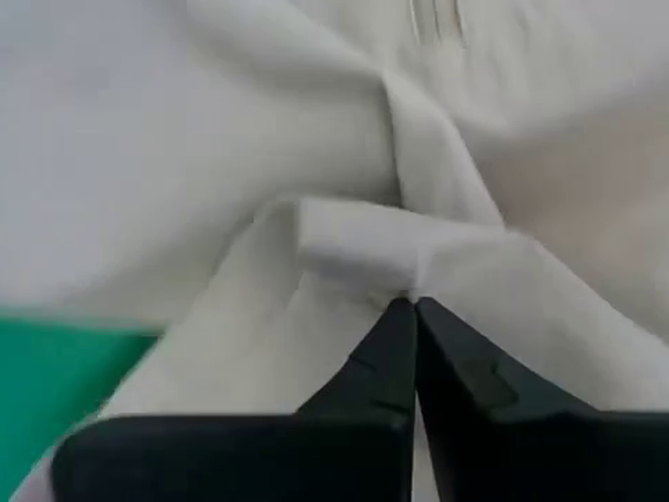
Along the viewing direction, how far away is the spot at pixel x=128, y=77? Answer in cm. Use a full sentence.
From where the picture was taken, the spot at pixel x=128, y=77 is about 15 centimetres away.
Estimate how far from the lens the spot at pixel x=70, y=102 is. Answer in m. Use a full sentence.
The distance between the lens and the spot at pixel x=70, y=102 is 0.16 metres.
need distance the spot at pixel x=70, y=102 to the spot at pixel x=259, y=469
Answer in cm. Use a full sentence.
The vector from the spot at pixel x=70, y=102 to the spot at pixel x=259, y=469 has a length of 16 centimetres.
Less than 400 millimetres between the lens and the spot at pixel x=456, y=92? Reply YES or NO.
YES
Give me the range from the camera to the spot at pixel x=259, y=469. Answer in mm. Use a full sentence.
The camera sees the spot at pixel x=259, y=469 at a depth of 36 millimetres.
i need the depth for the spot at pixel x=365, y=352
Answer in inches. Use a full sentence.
The camera is separated from the spot at pixel x=365, y=352 by 3 inches.
